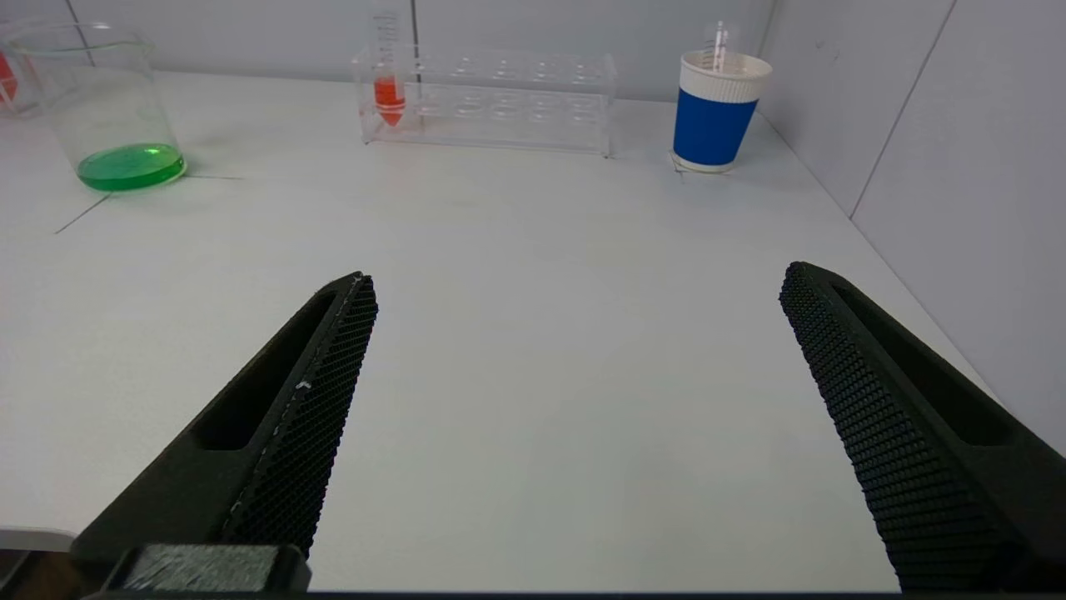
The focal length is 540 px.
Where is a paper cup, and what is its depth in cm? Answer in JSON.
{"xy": [719, 94], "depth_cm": 45.0}
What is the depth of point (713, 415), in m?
0.276
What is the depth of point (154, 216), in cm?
39.5
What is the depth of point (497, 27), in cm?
62.4
